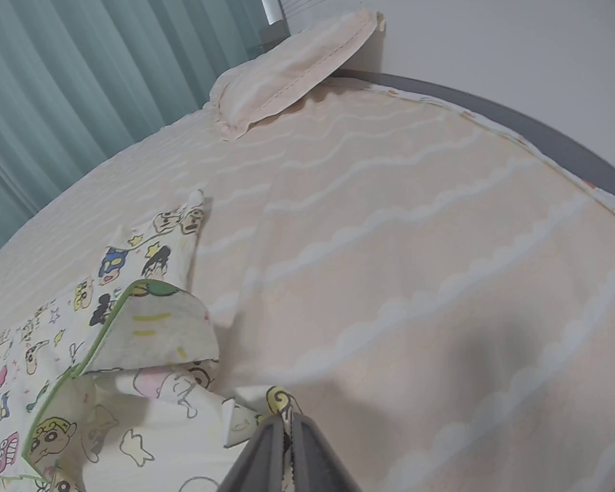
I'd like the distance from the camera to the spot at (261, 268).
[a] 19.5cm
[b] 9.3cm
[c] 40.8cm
[a] 19.5cm
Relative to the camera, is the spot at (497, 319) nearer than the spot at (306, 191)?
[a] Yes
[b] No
[a] Yes
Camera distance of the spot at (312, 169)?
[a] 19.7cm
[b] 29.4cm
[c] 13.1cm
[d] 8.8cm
[b] 29.4cm
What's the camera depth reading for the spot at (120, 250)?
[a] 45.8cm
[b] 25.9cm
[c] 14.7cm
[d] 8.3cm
[b] 25.9cm
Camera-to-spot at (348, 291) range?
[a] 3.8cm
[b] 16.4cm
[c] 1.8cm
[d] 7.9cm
[b] 16.4cm
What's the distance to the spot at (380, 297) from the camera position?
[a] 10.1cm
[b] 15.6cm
[b] 15.6cm
